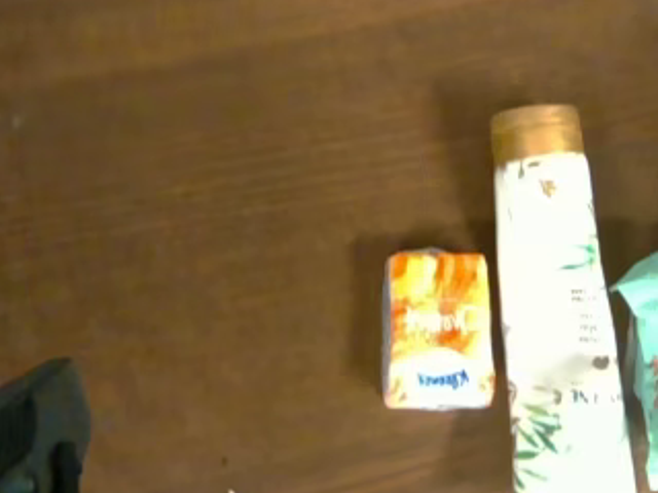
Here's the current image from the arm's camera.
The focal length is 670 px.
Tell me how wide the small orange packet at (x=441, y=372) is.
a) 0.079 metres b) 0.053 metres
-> b
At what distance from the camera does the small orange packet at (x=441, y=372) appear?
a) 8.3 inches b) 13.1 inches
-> b
